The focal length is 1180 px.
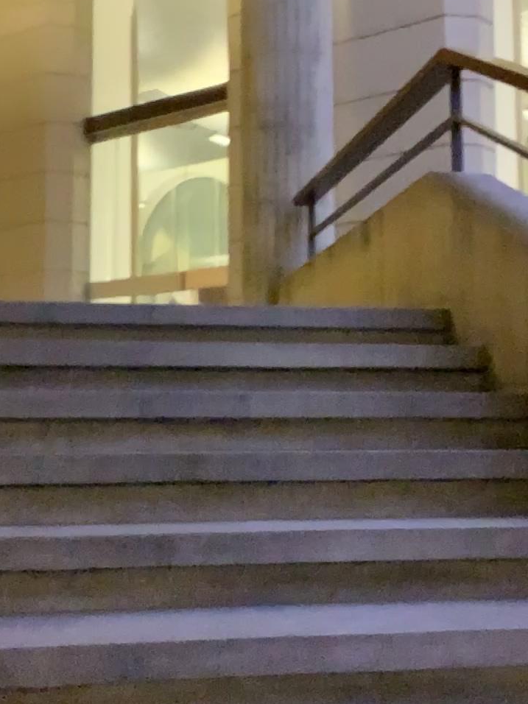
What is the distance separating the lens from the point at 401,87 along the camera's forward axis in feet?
14.8

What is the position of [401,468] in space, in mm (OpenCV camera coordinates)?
(330, 278, 2849)

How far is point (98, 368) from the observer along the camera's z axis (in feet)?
10.6

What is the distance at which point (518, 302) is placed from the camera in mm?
3333

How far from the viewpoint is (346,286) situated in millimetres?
4763

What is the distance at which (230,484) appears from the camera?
275 centimetres

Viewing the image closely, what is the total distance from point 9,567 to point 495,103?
2431 millimetres

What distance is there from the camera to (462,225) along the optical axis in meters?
3.71

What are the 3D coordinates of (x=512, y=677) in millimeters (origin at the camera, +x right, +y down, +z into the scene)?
(451, 592, 2171)

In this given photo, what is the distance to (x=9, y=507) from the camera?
2.57 m

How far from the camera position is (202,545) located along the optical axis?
2.49 meters

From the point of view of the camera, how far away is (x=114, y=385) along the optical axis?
10.3ft

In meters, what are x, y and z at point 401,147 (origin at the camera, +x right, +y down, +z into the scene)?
(0.53, -0.79, 4.57)
